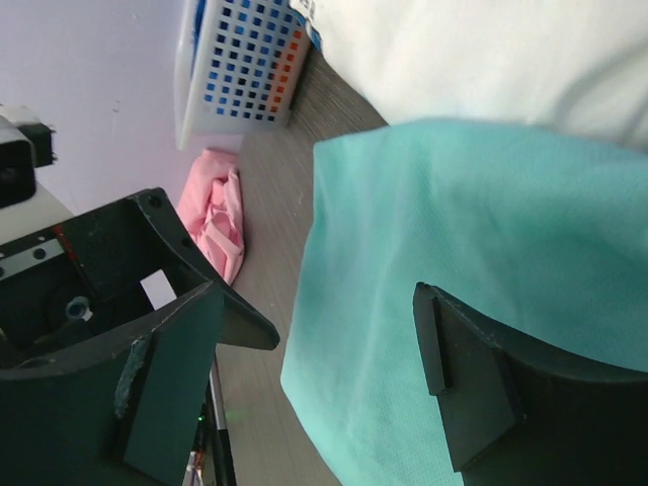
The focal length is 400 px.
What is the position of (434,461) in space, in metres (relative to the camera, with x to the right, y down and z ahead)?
(0.042, 0.085, 0.152)

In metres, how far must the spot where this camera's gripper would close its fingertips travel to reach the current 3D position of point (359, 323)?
0.064

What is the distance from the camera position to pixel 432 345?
0.121 meters

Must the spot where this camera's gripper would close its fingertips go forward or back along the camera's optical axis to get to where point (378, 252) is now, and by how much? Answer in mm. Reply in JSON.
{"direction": "forward", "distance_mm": 51}

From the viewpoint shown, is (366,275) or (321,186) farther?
(321,186)

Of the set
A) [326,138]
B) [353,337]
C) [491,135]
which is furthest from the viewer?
[326,138]

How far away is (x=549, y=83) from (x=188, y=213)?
2.058ft

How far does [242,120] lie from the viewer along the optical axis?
385 mm

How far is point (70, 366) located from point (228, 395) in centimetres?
51.0

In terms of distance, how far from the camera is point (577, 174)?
108 mm

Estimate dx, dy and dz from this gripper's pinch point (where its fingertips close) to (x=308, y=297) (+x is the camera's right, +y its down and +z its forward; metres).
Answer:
(-0.009, 0.018, 0.112)

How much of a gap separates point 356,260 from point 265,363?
249 millimetres

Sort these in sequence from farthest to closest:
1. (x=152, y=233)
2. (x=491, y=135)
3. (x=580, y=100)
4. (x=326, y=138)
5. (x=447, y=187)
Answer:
(x=326, y=138), (x=152, y=233), (x=447, y=187), (x=491, y=135), (x=580, y=100)

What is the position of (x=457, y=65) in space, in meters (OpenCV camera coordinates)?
(0.051, -0.068, 0.152)

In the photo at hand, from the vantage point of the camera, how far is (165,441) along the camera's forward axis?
9.5 centimetres

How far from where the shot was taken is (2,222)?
20.1 cm

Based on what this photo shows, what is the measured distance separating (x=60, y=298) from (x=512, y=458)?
22.7 centimetres

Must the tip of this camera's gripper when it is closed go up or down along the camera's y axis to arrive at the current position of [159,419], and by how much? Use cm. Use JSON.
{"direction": "down", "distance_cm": 2.3}

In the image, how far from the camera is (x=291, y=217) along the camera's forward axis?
39.2 centimetres

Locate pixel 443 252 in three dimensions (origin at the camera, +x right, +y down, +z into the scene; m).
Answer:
(0.048, 0.004, 0.160)

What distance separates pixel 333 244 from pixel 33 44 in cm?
51.5

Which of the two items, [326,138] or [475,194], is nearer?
[475,194]

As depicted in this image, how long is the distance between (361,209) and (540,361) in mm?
151

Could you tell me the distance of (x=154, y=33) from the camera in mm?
525

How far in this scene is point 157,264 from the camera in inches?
9.69

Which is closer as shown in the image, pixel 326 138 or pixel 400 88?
pixel 400 88

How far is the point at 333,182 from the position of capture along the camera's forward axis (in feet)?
0.793
